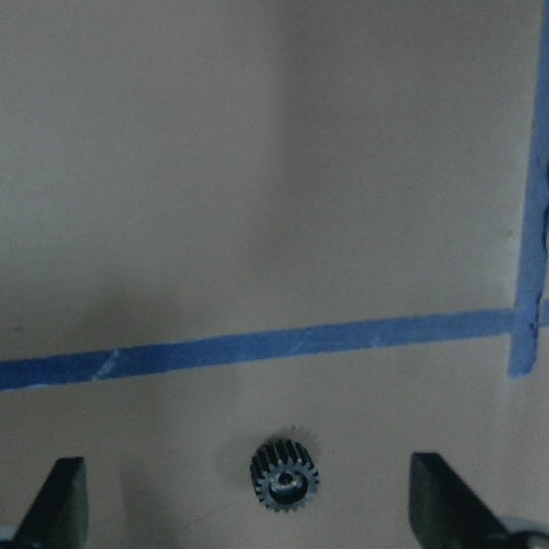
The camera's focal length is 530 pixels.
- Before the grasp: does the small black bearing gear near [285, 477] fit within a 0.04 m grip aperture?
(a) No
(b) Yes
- b
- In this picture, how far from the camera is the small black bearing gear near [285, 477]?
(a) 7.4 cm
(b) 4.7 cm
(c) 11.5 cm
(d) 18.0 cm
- d
